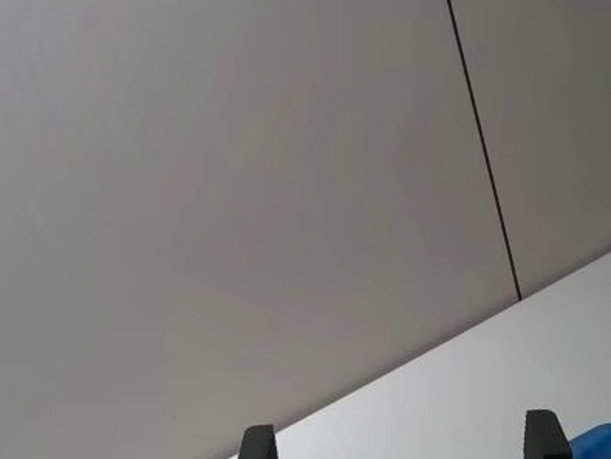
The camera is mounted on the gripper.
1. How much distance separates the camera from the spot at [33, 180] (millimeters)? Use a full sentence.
The range from the camera to the spot at [33, 180] is 462 millimeters.
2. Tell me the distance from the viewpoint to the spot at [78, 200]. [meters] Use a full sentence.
The camera is separated from the spot at [78, 200] by 0.474 meters.
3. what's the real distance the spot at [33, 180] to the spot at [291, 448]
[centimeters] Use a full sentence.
The distance of the spot at [33, 180] from the spot at [291, 448] is about 29.2 centimeters.
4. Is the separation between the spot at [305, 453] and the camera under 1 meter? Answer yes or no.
Yes
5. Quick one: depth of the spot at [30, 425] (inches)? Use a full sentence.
The distance between the lens and the spot at [30, 425] is 18.9 inches.
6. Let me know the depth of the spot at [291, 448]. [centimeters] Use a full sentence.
The spot at [291, 448] has a depth from the camera of 51.2 centimeters.
